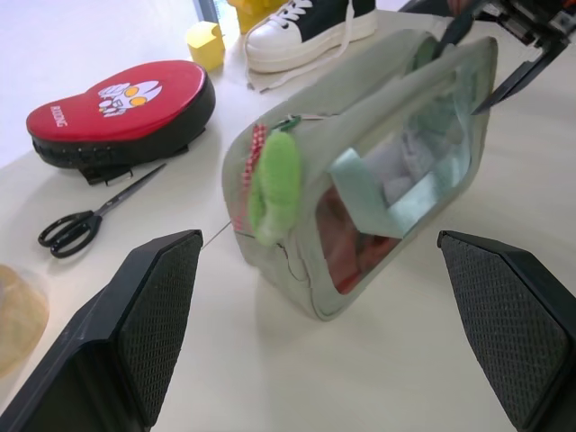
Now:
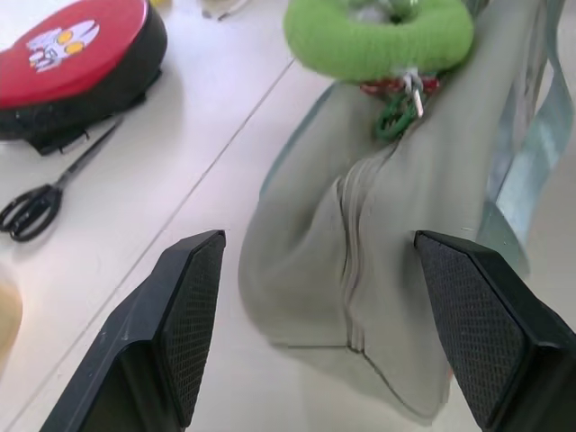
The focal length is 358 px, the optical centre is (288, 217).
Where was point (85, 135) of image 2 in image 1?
[130, 173]
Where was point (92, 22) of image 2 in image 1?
[156, 82]
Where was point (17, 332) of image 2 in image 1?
[40, 337]
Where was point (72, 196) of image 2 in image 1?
[110, 223]
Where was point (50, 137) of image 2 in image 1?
[101, 171]
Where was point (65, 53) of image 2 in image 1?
[129, 105]
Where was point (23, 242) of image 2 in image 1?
[60, 258]
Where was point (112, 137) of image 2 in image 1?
[153, 178]
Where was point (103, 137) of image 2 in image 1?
[144, 177]
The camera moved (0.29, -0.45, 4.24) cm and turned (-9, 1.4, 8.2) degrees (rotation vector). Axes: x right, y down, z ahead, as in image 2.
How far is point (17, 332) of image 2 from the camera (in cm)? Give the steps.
Match in image 1: (40, 337)
Lens distortion: small
Corrected for the turn = (40, 337) rotated by (9, -1.4, -8.2) degrees = (54, 312)
Parallax in x = 54 - 17 = 37 px
Pixels from centre = 54 - 288 = -234 px
Depth = (focal length × move right - pixels from centre × move ahead) / parallax = (358 × 0.29 - (-234) × 4.24) / 37 = (103.82 - (-992.16)) / 37 = 1095.98 / 37 = 29.6 cm
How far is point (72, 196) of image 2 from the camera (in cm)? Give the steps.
Match in image 1: (110, 223)
Lens distortion: small
Corrected for the turn = (110, 223) rotated by (9, -1.4, -8.2) degrees = (97, 193)
Parallax in x = 97 - 72 = 25 px
Pixels from centre = 97 - 288 = -191 px
Depth = (focal length × move right - pixels from centre × move ahead) / parallax = (358 × 0.29 - (-191) × 4.24) / 25 = (103.82 - (-809.84)) / 25 = 913.66 / 25 = 36.5 cm
